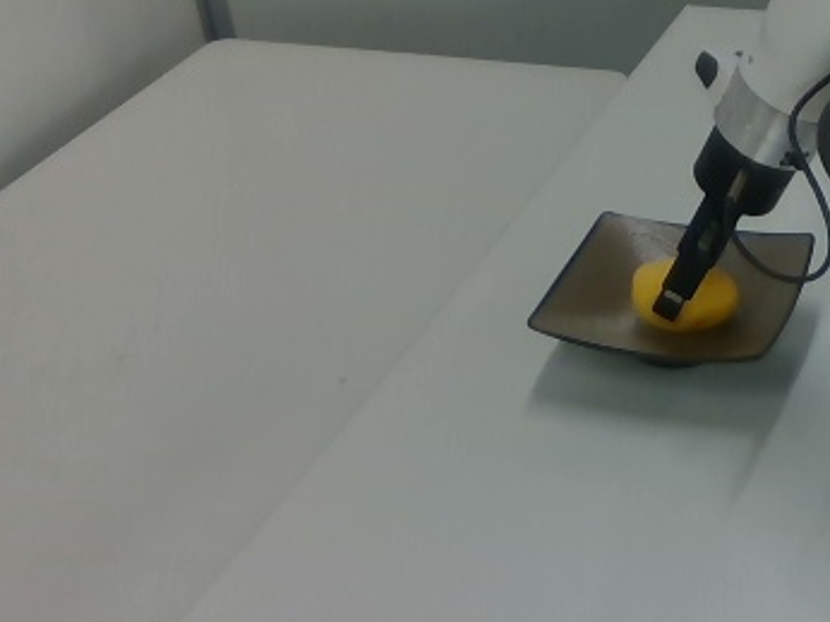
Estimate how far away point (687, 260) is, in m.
1.167
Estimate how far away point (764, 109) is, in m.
1.088
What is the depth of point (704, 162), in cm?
115.6
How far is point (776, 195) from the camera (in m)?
1.157
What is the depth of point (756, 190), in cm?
114.3
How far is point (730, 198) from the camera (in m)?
1.150
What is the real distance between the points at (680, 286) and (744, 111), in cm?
15.8
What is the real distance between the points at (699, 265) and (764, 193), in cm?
7.6
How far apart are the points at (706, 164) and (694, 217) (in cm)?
5.2
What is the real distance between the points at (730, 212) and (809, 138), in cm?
9.1
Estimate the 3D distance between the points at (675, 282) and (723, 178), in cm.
9.5
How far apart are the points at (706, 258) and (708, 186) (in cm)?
5.7
